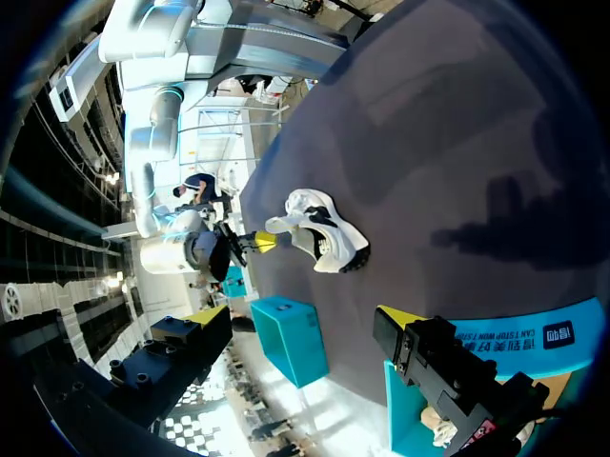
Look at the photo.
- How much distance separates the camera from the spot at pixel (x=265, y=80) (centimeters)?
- Roughly 190 centimeters.
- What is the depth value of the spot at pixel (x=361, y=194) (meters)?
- 0.42 meters.
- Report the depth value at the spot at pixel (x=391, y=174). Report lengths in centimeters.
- The spot at pixel (x=391, y=174) sits about 35 centimeters away.
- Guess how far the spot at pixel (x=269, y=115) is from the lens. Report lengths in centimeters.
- It's about 243 centimeters away.
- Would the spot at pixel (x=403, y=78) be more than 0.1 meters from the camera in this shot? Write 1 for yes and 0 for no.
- 1
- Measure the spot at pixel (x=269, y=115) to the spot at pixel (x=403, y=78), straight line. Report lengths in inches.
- That's roughly 104 inches.
